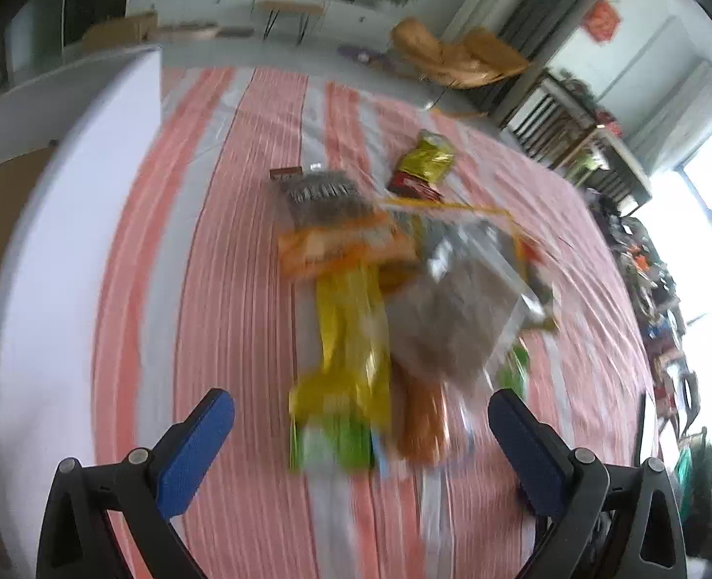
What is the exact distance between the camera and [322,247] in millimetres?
233

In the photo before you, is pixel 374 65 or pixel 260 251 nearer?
pixel 260 251

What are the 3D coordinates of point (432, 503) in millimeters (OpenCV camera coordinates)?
(59, 165, 186)

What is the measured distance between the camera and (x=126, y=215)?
0.683ft

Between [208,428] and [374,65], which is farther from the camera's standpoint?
[374,65]

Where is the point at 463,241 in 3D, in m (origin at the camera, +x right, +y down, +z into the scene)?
(0.095, -0.044, 0.255)

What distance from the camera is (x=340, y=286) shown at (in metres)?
0.224

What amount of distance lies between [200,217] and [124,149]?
0.096 m

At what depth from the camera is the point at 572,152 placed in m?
1.437

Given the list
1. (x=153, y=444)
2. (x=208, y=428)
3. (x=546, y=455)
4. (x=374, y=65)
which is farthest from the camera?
(x=374, y=65)

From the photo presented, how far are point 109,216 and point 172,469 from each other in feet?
0.692

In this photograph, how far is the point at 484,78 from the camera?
4.976ft

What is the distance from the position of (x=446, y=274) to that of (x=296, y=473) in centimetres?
18.4

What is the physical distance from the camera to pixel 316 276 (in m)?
0.223

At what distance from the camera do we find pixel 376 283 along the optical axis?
227mm

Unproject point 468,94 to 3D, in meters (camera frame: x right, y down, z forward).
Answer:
(0.975, -1.724, 2.117)

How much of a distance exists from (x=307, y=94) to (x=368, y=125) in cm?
10.6

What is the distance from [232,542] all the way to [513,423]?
18.7 cm

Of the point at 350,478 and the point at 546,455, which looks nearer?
the point at 546,455

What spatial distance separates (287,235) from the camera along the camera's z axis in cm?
23.3

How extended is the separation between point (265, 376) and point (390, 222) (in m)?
0.165

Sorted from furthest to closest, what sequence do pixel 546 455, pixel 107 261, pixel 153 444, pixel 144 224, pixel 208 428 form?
pixel 144 224 → pixel 107 261 → pixel 153 444 → pixel 208 428 → pixel 546 455

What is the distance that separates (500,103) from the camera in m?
1.974
